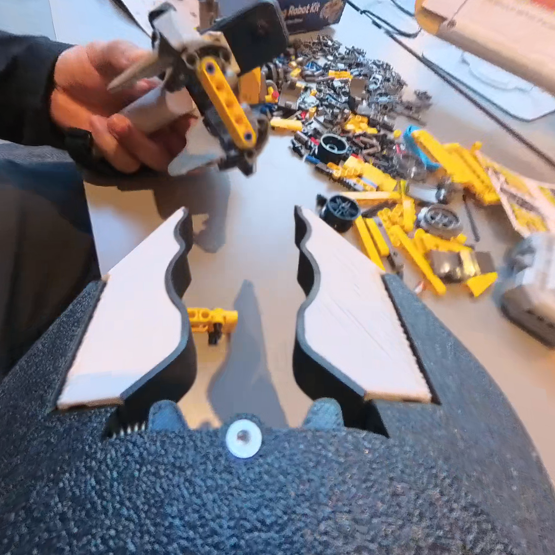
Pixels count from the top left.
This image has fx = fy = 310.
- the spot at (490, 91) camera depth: 21.1 inches
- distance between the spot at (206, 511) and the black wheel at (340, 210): 10.0 inches
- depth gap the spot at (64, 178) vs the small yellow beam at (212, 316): 5.8 inches
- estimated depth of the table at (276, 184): 11.5 inches
